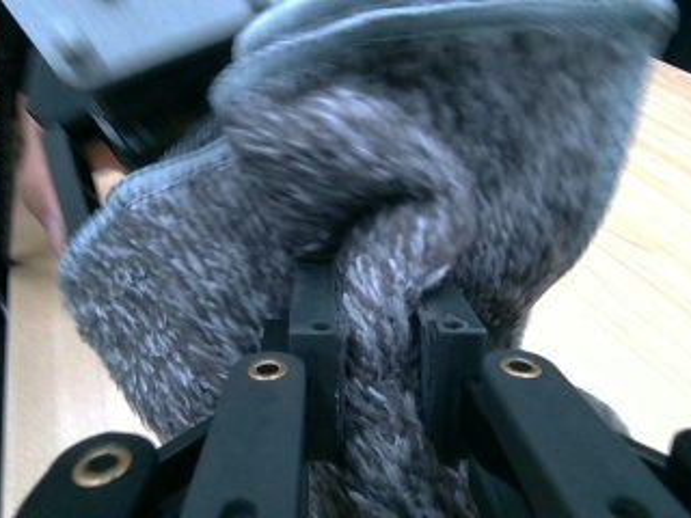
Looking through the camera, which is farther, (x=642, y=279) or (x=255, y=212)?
(x=642, y=279)

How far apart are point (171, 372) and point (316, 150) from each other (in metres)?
0.049

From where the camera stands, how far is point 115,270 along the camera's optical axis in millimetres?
83

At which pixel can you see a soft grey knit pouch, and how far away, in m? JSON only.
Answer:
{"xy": [344, 184], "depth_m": 0.079}

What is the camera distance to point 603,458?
52 millimetres

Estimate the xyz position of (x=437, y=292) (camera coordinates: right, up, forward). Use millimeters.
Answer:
(16, -6, 84)

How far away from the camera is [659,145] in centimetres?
37.5

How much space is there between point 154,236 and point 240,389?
0.035 m

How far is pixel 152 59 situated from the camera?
8.2cm

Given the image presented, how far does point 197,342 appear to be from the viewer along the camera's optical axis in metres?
0.087

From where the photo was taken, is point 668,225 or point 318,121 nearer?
point 318,121

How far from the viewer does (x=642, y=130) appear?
0.390 meters

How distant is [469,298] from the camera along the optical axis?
9.3cm

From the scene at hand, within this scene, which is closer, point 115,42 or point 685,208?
point 115,42

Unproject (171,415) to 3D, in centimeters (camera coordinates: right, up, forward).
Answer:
(-3.3, -3.0, 8.8)

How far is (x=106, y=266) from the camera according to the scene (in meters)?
0.082

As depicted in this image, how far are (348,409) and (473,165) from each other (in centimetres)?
4.9

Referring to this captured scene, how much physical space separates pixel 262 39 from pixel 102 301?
0.054m
